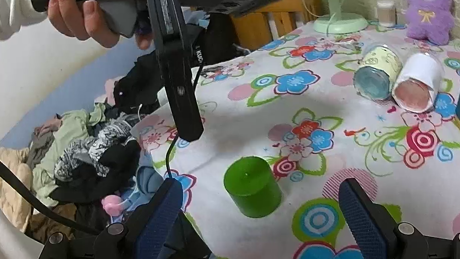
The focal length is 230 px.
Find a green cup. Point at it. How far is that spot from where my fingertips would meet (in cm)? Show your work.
Where the fingertips would meet: pixel (262, 183), depth: about 12.9 cm
Green cup: pixel (252, 186), depth: about 20.9 cm
Forward = object depth - fingertip depth = 20.9 - 12.9 = 8.0 cm
Right of the fingertips: about -0.8 cm
Down from the fingertips: about 2.6 cm
Total distance = sqrt(forward^2 + right^2 + down^2) = sqrt(8.0^2 + (-0.8)^2 + 2.6^2) = 8.4 cm
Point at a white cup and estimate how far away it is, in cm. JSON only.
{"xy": [417, 84], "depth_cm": 25.7}
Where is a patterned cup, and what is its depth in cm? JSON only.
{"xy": [377, 76], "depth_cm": 29.7}
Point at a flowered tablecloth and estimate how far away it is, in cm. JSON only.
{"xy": [336, 134], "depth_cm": 29.5}
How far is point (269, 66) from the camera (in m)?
0.512
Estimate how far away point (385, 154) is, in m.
0.245
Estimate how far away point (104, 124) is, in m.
1.098
